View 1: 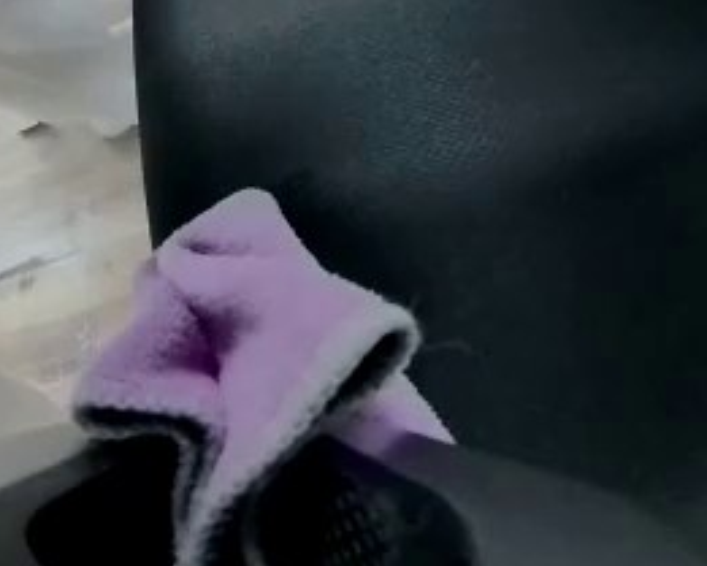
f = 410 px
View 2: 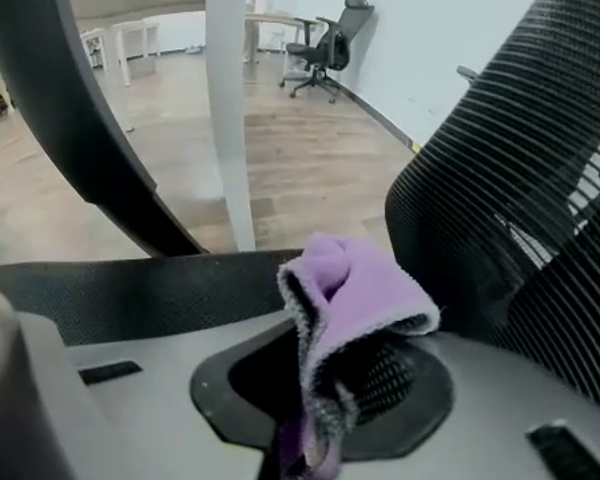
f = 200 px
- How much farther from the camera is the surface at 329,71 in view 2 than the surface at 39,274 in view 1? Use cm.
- 137.1 centimeters.
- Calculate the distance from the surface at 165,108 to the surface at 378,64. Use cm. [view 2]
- 182.3 centimeters.
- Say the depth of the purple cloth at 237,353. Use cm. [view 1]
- 9.8 centimeters.
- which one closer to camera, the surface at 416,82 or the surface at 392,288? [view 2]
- The surface at 392,288.
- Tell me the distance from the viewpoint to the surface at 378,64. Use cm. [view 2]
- 126.9 centimeters.
